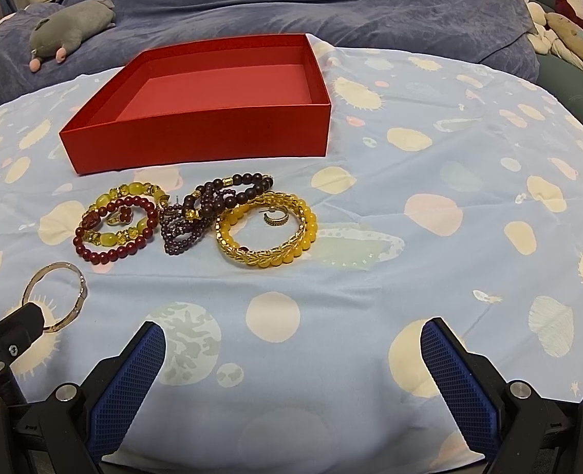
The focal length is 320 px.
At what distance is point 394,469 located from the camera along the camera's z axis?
0.118 meters

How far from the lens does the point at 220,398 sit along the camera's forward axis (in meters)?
0.141

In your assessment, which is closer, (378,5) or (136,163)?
(136,163)

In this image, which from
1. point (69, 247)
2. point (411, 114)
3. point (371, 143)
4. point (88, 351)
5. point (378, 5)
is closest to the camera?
point (88, 351)

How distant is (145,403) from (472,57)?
1.213 metres

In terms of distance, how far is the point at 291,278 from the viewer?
18.7cm

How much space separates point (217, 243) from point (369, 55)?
44.1 cm

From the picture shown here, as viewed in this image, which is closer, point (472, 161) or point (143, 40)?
point (472, 161)

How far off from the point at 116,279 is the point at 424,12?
1.254 m

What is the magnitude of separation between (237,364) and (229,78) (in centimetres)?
36.3

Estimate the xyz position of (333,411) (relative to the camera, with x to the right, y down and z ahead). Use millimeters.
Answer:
(20, 85, 137)

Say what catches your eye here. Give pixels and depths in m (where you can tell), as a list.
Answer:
- yellow bead bracelet (133,189)
- purple bead bracelet (210,205)
- grey plush toy (71,25): 0.766 m
- empty red box (200,138): 0.242 m
- thin metal bangle (81,287)
- dark red bead bracelet (107,254)

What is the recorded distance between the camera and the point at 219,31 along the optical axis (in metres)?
0.814

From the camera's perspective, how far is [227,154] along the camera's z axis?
0.841 feet

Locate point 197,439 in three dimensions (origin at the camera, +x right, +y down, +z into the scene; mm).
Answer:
(-46, 98, 127)

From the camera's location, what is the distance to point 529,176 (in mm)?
257

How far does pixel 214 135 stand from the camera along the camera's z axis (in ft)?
0.791

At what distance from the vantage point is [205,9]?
40.79 inches
